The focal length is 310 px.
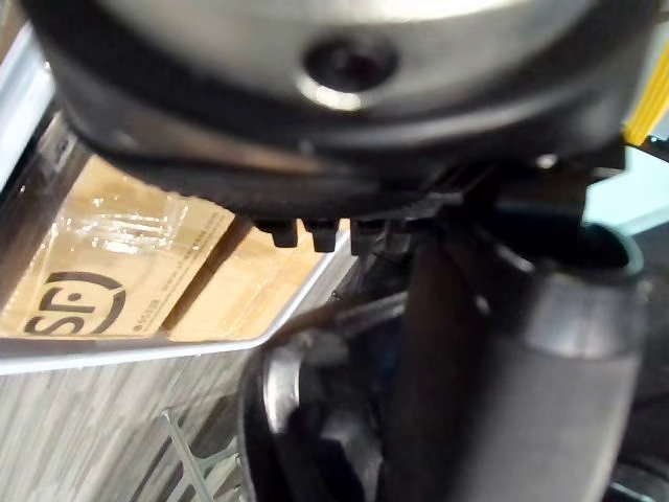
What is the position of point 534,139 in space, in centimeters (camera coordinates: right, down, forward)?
(2.9, -1.9, 4.8)

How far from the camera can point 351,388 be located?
113 mm

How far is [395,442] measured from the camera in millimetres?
76

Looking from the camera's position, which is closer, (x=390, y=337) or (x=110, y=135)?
(x=110, y=135)

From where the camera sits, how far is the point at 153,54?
0.042 m

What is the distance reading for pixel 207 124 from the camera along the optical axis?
47 mm

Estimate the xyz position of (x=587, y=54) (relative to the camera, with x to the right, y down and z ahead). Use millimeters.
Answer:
(30, -27, 39)

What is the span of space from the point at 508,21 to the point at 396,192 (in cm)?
2.9

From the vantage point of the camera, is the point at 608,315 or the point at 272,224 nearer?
the point at 608,315

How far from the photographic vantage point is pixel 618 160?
0.052 m

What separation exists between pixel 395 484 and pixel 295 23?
0.095 m

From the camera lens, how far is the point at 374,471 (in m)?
0.101

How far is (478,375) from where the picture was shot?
0.176ft

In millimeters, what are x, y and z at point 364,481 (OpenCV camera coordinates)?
(5, 68, 99)

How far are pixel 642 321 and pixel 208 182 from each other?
7.4 cm

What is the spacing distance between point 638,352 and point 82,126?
3.69 inches

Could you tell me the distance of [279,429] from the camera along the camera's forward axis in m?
0.103

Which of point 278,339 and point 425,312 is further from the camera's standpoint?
point 278,339

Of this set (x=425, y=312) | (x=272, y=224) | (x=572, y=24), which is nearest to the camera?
(x=572, y=24)

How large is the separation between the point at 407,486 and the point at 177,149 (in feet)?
0.284

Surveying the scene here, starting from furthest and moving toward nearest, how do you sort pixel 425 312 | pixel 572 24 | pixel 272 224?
pixel 272 224 > pixel 425 312 > pixel 572 24

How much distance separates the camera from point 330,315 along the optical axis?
121 millimetres
